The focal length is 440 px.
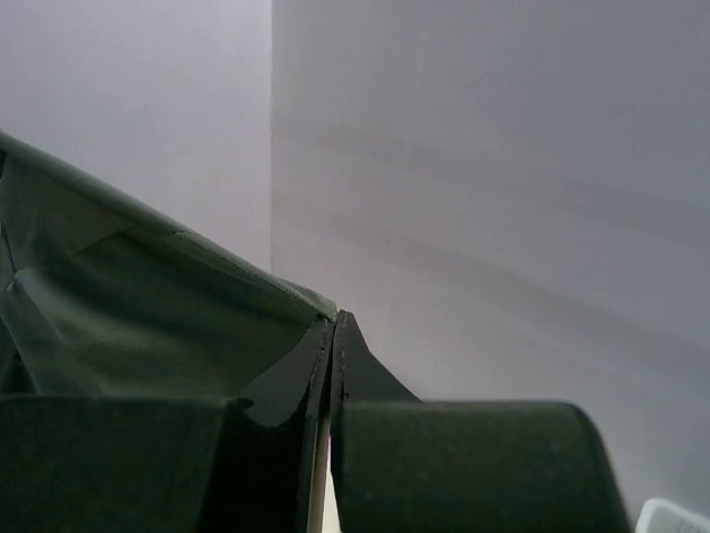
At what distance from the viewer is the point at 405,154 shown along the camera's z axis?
0.832m

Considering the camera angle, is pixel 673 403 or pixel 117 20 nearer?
pixel 673 403

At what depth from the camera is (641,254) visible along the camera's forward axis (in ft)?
2.053

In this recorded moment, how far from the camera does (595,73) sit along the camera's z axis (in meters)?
0.593

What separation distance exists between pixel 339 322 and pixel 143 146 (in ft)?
2.819

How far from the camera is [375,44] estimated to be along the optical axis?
2.633ft

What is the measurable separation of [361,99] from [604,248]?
50.9 centimetres

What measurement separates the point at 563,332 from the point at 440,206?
1.000 ft

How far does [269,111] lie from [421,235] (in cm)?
48.4

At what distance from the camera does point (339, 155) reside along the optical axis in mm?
943

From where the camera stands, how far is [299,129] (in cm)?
100.1

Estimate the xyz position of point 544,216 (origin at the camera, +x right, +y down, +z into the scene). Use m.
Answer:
(0.301, -0.080, 0.698)

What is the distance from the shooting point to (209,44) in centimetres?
87.6

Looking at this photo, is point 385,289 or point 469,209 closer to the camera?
point 469,209

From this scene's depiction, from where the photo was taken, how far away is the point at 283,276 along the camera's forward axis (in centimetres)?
120.4

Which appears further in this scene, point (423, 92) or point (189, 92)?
point (189, 92)

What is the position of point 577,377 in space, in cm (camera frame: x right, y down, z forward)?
(37.8, 18.9, 74.2)

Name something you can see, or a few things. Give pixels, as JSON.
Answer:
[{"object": "cloth", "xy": [141, 299]}]
